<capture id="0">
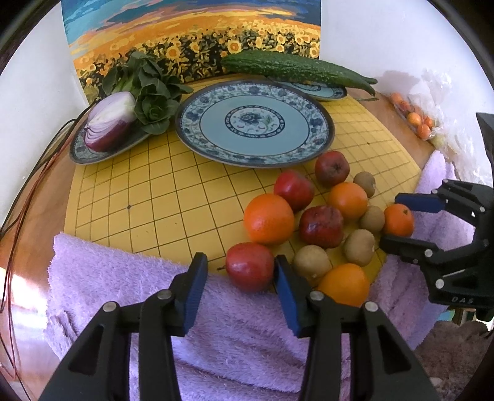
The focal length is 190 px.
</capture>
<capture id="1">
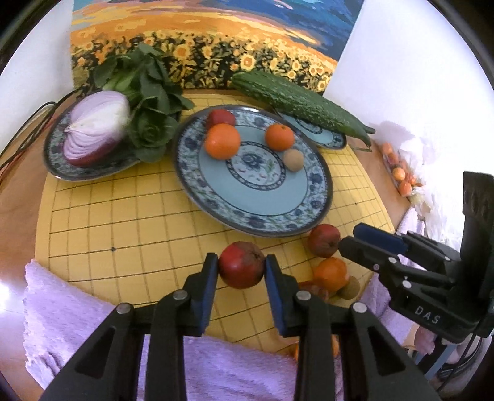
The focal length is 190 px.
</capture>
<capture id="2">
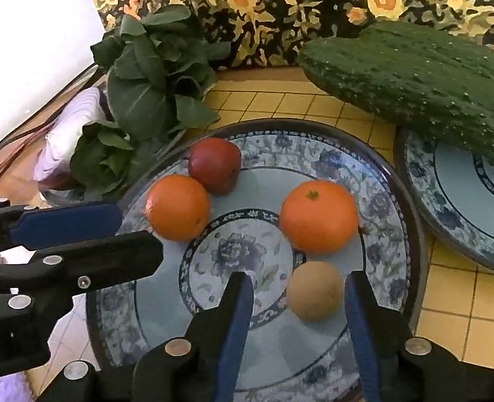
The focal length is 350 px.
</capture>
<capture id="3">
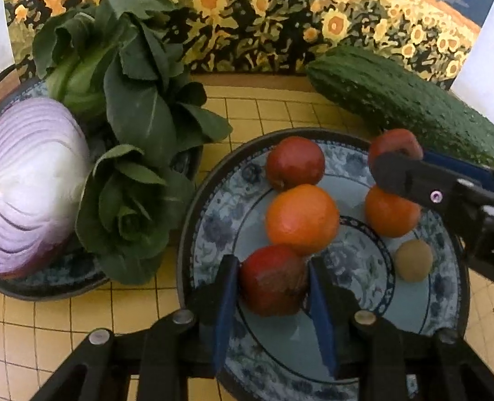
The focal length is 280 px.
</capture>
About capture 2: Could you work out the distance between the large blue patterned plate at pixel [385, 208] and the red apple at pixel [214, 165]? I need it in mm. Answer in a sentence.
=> The distance is about 90 millimetres.
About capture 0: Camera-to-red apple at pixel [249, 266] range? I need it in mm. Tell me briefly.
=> Somewhere near 99 millimetres.
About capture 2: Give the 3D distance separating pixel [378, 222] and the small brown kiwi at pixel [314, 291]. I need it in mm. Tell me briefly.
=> Roughly 48 millimetres in a straight line.
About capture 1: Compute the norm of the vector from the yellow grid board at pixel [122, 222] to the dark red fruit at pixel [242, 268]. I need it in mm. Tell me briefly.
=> Roughly 104 millimetres.
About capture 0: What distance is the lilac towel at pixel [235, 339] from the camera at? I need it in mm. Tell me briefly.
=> Depth: 97 millimetres.
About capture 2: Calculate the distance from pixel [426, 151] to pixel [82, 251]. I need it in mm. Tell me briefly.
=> Close to 174 millimetres.
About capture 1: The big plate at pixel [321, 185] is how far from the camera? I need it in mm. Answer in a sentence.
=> The depth is 200 millimetres.
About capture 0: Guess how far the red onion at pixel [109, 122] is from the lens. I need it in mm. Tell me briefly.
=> Estimated at 144 millimetres.
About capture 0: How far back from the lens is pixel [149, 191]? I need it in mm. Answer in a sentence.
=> That's 157 millimetres.
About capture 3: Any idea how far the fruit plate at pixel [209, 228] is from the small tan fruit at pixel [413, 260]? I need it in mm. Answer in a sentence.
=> It's about 112 millimetres.
